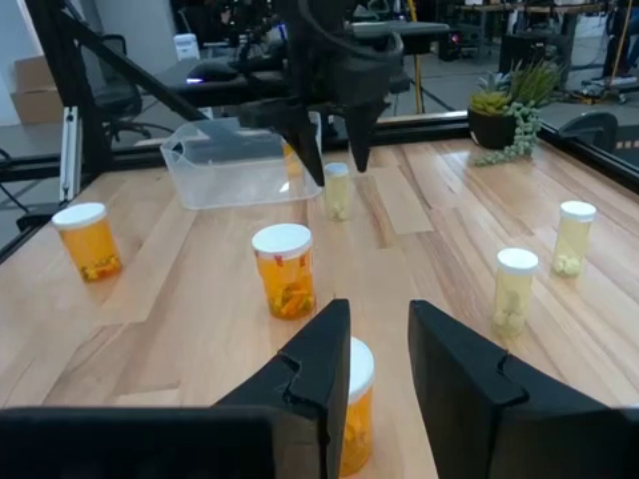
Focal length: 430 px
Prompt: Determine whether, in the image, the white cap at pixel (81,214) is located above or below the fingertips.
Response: above

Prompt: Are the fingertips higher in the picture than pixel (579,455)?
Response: yes

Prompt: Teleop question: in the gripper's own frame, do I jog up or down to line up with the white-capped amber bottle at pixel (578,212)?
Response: down

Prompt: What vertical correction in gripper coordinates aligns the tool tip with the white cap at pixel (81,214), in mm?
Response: down: 58

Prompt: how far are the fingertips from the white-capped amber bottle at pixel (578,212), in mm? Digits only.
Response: 300

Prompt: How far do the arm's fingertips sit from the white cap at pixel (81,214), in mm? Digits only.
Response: 383

